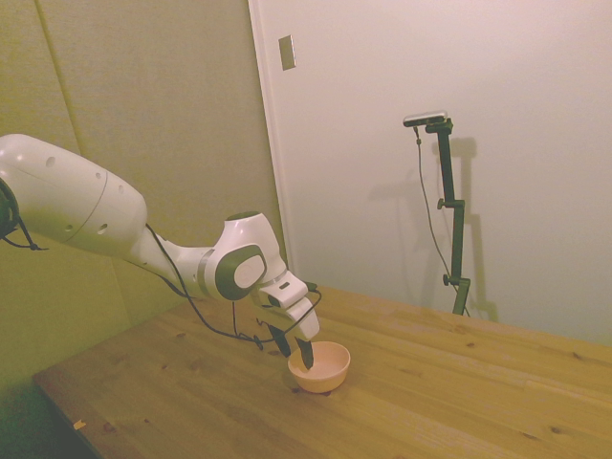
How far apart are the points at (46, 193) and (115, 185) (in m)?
0.076
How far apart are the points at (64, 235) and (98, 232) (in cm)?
3.7
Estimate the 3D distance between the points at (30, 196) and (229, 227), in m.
0.314
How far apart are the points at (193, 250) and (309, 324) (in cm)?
25.6
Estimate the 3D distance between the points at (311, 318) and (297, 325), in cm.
2.8
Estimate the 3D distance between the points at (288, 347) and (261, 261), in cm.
28.1
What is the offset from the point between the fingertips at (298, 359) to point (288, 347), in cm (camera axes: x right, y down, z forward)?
-2.4, -1.5, 3.1
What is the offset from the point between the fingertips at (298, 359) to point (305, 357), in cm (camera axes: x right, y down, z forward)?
1.5, -2.4, -5.8
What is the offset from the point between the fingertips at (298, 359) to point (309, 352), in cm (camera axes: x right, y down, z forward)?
2.2, -3.2, -5.3
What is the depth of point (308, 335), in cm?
69.5
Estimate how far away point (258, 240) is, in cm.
68.1
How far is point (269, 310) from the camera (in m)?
0.773
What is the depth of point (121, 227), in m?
0.476
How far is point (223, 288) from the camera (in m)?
0.614
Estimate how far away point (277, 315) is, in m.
0.749
